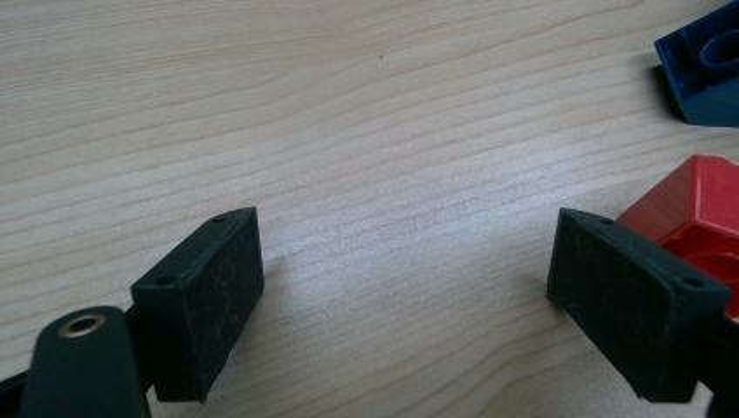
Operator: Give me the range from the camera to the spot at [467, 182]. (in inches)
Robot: 4.7 inches from the camera.
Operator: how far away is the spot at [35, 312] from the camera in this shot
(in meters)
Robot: That's 0.099 meters.
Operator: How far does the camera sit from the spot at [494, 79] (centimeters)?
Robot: The depth is 14.0 centimeters.
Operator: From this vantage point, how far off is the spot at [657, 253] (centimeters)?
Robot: Roughly 6.5 centimeters.
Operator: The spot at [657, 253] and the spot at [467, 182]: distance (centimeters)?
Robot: Around 5.9 centimeters.
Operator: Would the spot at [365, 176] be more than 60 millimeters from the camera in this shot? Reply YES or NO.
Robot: YES
